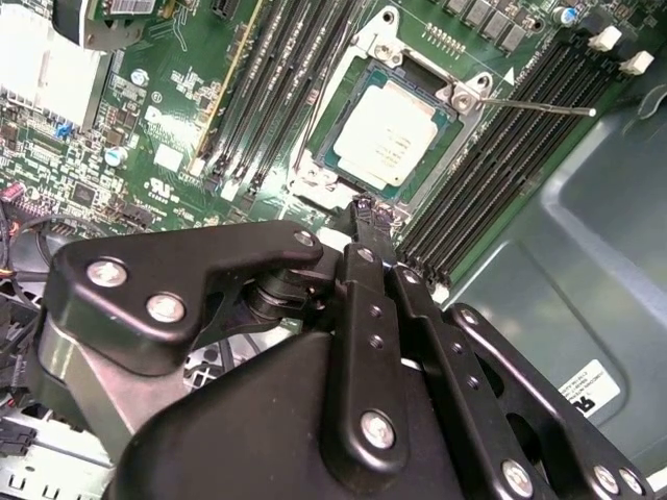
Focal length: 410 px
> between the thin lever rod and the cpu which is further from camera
cpu
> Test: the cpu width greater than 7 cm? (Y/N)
N
